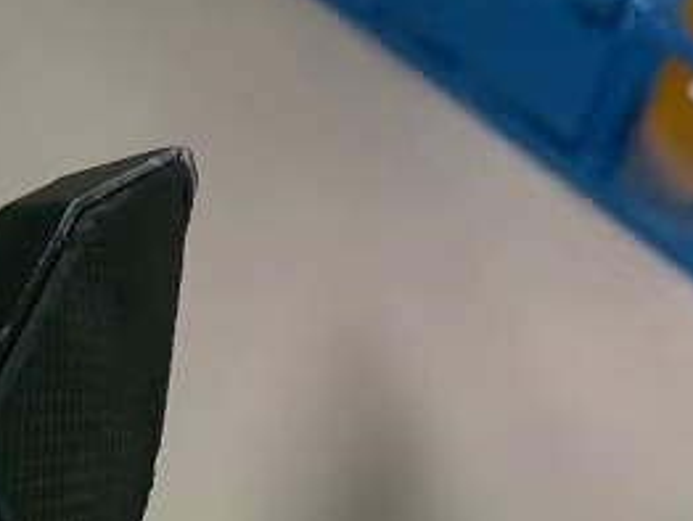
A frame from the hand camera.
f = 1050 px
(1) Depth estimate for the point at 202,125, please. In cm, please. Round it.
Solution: Approximately 22 centimetres.
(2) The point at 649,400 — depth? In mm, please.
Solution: Its depth is about 184 millimetres.
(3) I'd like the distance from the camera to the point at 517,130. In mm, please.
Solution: 228 millimetres or so.
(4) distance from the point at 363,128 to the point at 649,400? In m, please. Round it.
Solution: I get 0.09 metres.
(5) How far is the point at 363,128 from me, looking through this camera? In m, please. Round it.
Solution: That's 0.23 metres.
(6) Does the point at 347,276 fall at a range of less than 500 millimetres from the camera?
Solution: yep
